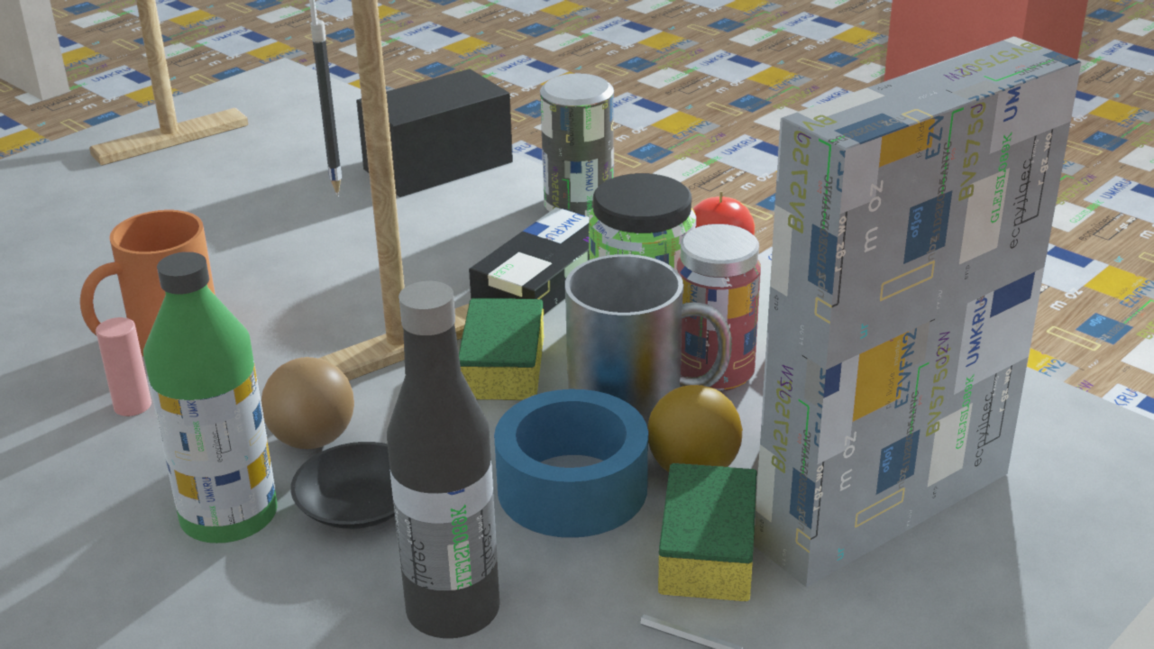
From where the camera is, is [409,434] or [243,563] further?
[243,563]

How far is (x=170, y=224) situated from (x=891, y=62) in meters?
2.234

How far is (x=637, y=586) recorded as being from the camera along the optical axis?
0.941 metres

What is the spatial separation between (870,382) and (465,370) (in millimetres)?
343

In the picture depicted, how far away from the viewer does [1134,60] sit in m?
3.362

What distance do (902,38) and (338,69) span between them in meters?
1.280

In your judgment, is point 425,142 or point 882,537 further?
point 425,142

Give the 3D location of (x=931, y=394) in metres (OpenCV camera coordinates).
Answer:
(0.225, 0.044, 0.925)

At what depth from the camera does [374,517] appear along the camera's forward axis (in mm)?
971

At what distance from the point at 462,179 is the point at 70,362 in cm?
42.9

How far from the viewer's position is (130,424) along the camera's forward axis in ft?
3.608

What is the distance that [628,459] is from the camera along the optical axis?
3.199 ft

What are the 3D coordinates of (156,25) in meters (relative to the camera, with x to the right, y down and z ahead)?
(-0.416, -0.296, 1.445)

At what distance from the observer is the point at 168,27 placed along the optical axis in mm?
3647

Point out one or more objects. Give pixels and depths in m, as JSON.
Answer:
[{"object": "box", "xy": [904, 297], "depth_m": 0.861}]

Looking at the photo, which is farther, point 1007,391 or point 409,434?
point 1007,391

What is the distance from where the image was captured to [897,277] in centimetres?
84.8

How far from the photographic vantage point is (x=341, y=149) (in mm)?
1495
